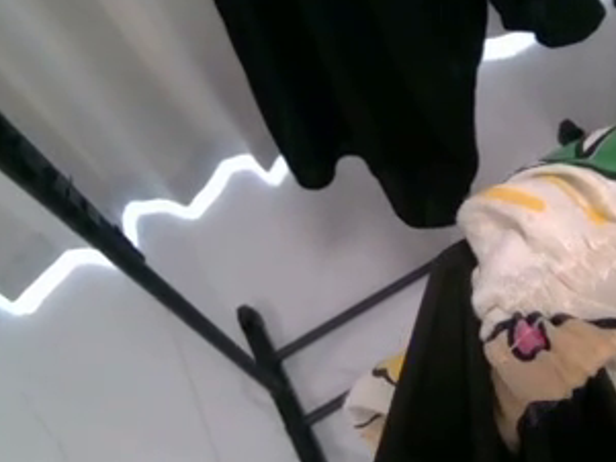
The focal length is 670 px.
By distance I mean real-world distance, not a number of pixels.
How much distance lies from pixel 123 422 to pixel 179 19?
2.446 feet

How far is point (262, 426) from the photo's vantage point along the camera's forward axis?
1.127 meters

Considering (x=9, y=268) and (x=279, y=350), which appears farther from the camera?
(x=9, y=268)

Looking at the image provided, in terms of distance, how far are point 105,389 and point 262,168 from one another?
538mm

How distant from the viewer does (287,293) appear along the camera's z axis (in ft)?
4.139

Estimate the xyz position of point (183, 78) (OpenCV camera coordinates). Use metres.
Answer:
(-0.242, -0.302, 1.418)

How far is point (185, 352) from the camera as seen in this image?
1255 millimetres

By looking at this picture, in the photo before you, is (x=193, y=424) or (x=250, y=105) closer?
(x=193, y=424)

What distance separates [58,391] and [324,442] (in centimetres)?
53.0

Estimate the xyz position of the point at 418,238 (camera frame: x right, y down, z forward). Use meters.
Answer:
(0.208, 0.015, 1.236)

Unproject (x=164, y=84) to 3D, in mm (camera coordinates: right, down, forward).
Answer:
(-277, -288, 1416)

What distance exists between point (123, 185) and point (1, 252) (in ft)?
0.926

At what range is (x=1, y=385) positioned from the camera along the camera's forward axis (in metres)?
1.347

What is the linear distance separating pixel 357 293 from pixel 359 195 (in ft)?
0.745

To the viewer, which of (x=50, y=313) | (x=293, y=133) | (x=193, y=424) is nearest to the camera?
(x=293, y=133)

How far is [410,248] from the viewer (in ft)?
4.035

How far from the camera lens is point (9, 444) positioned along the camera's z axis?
1.268 meters

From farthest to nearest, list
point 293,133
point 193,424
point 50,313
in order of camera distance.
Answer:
point 50,313 > point 193,424 > point 293,133

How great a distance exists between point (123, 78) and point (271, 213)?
14.80 inches

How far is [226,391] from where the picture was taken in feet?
3.886

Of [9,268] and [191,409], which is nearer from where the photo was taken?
[191,409]

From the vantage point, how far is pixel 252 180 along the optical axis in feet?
4.767

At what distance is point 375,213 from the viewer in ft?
4.269
